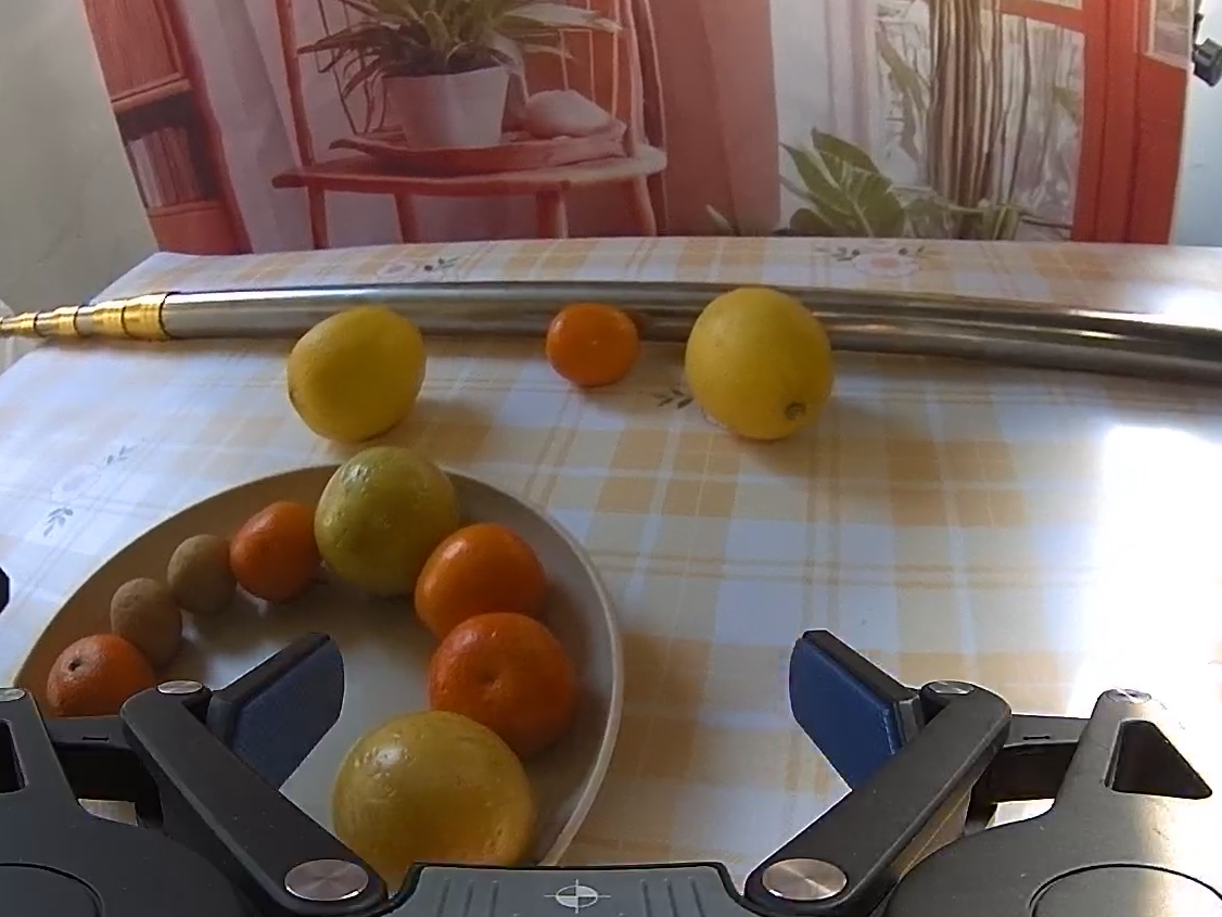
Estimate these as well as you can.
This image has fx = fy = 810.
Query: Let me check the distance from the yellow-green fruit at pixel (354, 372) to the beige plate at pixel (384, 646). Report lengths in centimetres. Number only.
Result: 12.4
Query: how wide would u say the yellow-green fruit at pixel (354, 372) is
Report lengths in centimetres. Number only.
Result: 6.1
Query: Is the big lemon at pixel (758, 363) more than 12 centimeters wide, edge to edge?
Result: no
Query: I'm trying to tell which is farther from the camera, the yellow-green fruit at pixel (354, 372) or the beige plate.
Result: yellow-green fruit
